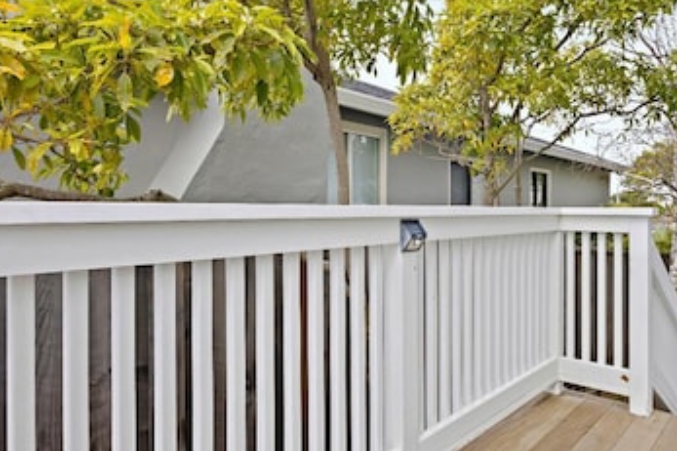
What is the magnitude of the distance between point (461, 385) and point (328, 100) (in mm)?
1497

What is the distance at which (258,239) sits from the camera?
1.56 m

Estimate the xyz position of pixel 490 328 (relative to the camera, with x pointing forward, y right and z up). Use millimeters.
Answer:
(2521, 740, -495)

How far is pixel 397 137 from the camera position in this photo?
5.08m

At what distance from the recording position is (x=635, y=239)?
267 cm

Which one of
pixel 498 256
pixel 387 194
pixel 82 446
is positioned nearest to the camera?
pixel 82 446

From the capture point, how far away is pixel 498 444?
2429 millimetres

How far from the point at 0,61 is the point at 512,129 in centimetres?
281

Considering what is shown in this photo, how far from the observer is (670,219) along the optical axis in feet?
21.8

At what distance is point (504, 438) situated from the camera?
8.15 feet

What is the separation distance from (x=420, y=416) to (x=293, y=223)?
972mm

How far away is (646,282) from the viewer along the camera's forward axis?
2637 mm

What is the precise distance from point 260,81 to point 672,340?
10.1 feet

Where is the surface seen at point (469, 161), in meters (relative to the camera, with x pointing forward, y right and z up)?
(4.20, 1.06, 0.52)

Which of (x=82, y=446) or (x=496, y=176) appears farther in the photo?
(x=496, y=176)

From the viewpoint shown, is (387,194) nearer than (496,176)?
No

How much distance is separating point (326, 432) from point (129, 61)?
1.31 metres

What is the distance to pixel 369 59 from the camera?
3138mm

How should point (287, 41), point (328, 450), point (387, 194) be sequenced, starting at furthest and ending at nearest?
point (387, 194) → point (328, 450) → point (287, 41)

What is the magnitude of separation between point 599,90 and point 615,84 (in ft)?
0.40

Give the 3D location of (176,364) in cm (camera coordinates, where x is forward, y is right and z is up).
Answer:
(150, -41, -36)

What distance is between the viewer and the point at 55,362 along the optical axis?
1.41 metres

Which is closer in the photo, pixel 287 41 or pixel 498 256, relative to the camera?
pixel 287 41
